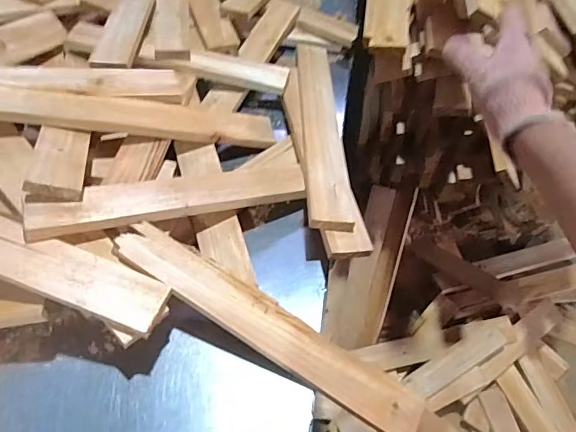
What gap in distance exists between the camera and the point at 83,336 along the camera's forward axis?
0.67 m

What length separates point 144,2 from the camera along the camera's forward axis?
96.8 cm

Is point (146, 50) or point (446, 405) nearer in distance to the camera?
point (146, 50)

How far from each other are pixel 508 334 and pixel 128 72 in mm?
1196

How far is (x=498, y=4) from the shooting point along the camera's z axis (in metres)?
0.62

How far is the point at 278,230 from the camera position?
2.532 feet

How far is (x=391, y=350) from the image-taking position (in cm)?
131.7

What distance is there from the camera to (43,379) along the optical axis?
63.2cm

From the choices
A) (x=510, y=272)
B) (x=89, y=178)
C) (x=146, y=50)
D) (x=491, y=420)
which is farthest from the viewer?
(x=510, y=272)

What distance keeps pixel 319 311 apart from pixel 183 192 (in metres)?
0.28

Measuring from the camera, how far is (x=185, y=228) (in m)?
0.73

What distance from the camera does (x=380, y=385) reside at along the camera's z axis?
62.9cm

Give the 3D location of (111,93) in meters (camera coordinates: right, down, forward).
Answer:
(-0.299, -0.208, 0.771)

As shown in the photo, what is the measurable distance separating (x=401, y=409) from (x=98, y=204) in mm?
506

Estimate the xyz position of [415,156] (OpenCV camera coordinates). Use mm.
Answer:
(302, -141, 1061)

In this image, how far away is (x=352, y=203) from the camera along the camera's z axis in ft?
2.37

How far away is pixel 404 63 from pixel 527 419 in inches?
41.15

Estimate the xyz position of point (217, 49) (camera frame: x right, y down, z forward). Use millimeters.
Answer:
(-149, -354, 959)

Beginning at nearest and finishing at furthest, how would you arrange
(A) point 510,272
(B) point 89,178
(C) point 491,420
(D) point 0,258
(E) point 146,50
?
(D) point 0,258 < (B) point 89,178 < (E) point 146,50 < (C) point 491,420 < (A) point 510,272

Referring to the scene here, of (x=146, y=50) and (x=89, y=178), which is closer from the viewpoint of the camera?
(x=89, y=178)

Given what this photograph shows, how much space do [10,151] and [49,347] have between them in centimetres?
29.0

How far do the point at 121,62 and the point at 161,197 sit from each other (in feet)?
0.99

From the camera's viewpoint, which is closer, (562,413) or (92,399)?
(92,399)
